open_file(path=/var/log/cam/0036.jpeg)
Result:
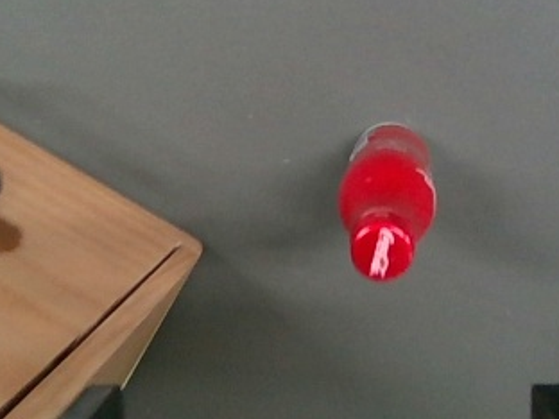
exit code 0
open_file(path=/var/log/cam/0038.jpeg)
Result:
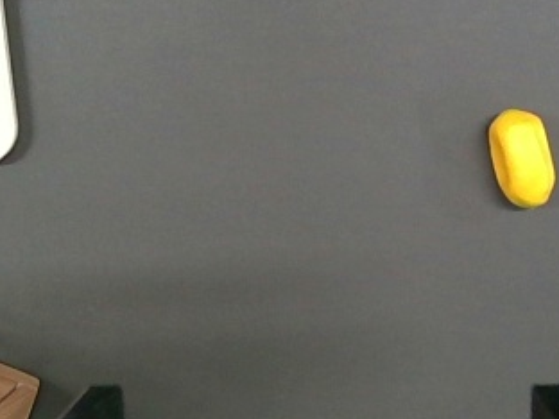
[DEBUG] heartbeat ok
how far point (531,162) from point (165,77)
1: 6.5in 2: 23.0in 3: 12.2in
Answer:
3: 12.2in
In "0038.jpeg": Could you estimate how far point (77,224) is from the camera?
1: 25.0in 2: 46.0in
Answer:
1: 25.0in
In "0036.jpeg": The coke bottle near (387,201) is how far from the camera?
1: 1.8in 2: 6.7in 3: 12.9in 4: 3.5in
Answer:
3: 12.9in
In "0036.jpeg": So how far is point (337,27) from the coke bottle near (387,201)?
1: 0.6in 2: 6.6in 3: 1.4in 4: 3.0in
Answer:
2: 6.6in
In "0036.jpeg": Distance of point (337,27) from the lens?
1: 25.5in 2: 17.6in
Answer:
2: 17.6in
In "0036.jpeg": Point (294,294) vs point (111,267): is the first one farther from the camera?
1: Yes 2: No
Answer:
1: Yes
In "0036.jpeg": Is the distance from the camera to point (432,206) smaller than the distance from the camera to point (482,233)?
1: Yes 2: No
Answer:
1: Yes
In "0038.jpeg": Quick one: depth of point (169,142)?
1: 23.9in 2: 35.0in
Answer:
1: 23.9in
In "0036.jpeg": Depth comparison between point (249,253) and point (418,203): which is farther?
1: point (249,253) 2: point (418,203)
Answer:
1: point (249,253)
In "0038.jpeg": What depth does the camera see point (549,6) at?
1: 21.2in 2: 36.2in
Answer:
1: 21.2in
